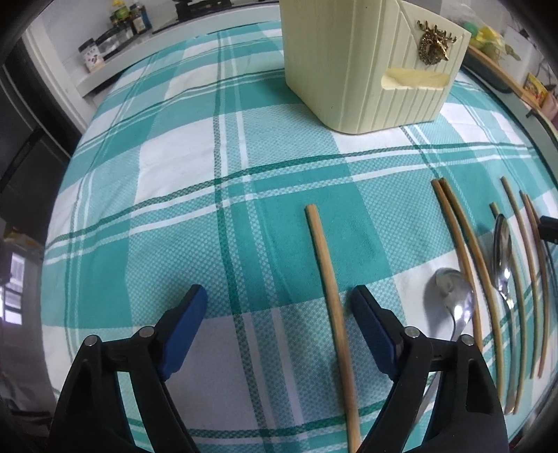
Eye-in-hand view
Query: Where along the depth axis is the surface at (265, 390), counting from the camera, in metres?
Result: It's roughly 0.095 m from the lens.
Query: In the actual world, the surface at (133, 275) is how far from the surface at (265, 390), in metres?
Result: ~0.115 m
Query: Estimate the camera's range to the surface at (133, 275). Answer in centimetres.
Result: About 12.6 cm.
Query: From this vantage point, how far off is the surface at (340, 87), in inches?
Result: It's roughly 4.9 in from the lens.
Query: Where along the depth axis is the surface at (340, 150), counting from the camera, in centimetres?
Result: Around 15.5 cm.
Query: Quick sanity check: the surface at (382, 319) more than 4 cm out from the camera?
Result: yep
